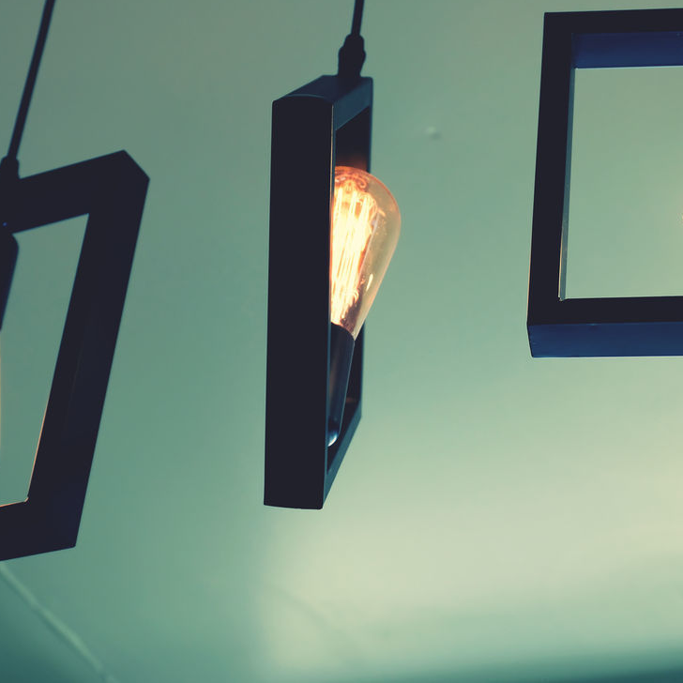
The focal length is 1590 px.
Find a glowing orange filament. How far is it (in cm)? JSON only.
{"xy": [349, 246], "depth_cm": 89.1}
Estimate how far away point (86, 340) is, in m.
0.963
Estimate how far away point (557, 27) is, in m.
0.894
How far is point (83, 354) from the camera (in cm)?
96.1
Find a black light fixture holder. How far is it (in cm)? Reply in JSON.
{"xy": [306, 288], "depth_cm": 76.7}
